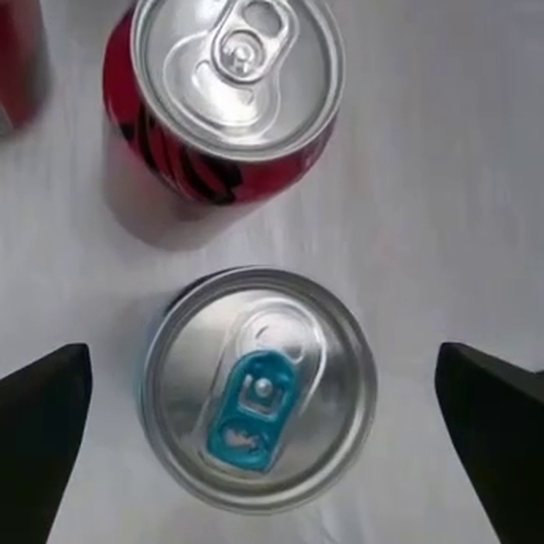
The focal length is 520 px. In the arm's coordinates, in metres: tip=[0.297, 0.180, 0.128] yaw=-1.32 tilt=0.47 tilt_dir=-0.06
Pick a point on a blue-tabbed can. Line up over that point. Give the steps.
Blue-tabbed can: pixel (259, 389)
Going straight down, the gripper lands at: (261, 368)
Error right in the image ~ 0.000 m
Error up in the image ~ -0.005 m
Image right, in the arm's axes = (cos(yaw), sin(yaw)) = (cos(-1.32), sin(-1.32)) = (0.248, -0.969)
Image up, in the arm's axes = (-sin(yaw), cos(yaw)) = (0.969, 0.248)
Move = error right * image right + error up * image up = 0.000 * (0.248, -0.969) + (-0.005) * (0.969, 0.248) = (-0.005, -0.001) m
Target = tip + move = (0.297, 0.180) + (-0.005, -0.001) = (0.292, 0.179) m
Length of the move = sqrt((-0.005)**2 + (-0.001)**2) = 0.005 m
Lined up already (within 0.02 m)? 0.005 < 0.02, so yes
